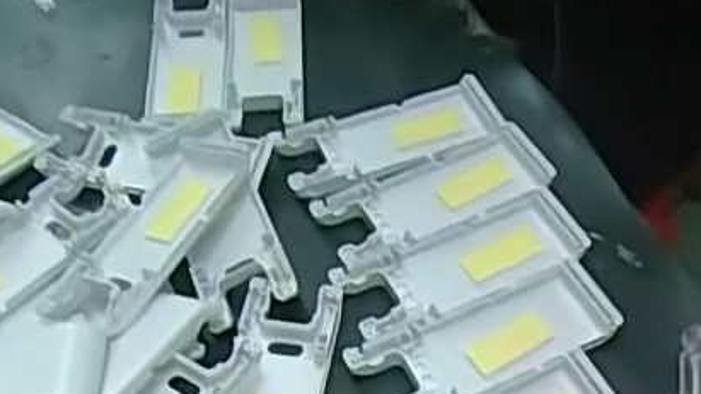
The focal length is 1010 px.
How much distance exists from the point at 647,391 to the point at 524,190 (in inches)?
4.33

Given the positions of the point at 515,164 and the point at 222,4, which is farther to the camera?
the point at 222,4

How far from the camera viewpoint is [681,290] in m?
0.413

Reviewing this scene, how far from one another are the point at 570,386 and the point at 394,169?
13.3 centimetres

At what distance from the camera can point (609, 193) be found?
437 mm

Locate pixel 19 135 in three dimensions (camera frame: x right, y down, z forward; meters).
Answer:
(-0.159, -0.030, 0.492)

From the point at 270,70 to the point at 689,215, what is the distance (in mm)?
1026

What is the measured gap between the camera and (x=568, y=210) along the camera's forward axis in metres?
0.434

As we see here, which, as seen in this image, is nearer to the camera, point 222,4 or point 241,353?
point 241,353

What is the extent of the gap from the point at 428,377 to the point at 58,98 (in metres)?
0.268

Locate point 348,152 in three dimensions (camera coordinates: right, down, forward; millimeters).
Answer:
(-1, -21, 472)

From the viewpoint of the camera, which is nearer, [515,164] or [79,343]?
[79,343]

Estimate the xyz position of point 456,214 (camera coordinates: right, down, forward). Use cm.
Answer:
(4.7, 0.8, 44.9)

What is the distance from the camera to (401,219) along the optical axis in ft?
1.457

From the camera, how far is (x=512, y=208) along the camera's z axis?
44.9cm

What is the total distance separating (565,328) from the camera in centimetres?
40.4

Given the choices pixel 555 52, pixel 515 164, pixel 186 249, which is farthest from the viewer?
pixel 555 52

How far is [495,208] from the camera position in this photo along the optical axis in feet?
1.468

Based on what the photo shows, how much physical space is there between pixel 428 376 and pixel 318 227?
8.8 centimetres

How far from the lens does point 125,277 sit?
1.339 feet

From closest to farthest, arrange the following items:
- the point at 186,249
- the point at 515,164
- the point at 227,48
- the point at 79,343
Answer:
the point at 79,343 < the point at 186,249 < the point at 515,164 < the point at 227,48

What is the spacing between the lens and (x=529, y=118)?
468 mm

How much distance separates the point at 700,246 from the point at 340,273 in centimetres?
110.6
